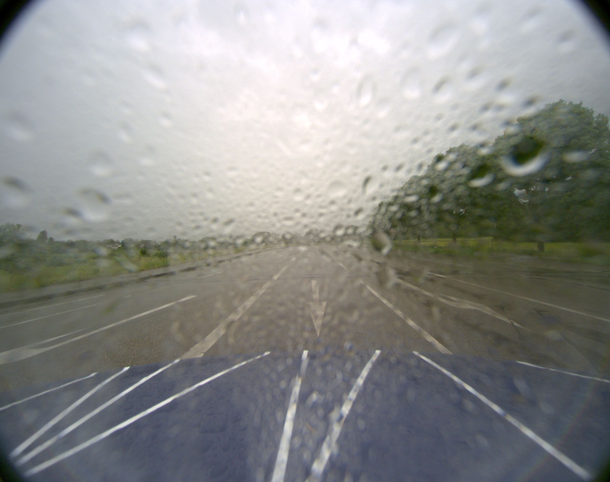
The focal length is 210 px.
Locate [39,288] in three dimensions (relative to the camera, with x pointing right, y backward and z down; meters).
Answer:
(-10.97, -8.82, 1.84)

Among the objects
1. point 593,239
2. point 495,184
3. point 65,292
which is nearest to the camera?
point 65,292

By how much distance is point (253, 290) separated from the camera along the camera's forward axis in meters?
7.53

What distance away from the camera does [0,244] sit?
26874 mm

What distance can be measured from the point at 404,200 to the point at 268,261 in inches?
1048

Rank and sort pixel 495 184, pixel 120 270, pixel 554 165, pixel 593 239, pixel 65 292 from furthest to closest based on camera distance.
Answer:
pixel 593 239 > pixel 495 184 > pixel 554 165 > pixel 120 270 > pixel 65 292

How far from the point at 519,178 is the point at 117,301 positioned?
23.1 metres

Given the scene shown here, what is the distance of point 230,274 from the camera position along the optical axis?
39.1 feet

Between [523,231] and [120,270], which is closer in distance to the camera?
[120,270]

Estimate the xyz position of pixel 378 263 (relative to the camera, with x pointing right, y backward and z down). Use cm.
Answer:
(483, -1436, 132)

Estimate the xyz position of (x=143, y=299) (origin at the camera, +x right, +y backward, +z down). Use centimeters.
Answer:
(-536, -706, 185)

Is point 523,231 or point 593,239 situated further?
point 523,231

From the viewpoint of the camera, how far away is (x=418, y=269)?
10.9 m

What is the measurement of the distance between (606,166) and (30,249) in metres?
59.1

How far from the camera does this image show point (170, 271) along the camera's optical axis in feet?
45.4

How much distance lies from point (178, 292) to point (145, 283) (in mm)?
4575

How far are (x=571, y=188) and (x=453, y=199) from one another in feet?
28.9

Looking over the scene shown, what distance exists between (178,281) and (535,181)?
24.0m

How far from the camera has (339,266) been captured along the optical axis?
13.0 m

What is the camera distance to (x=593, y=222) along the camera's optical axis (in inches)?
1417

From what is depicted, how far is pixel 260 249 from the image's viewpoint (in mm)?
38903

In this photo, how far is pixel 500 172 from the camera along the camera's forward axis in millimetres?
15862

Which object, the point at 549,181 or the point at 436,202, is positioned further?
the point at 436,202
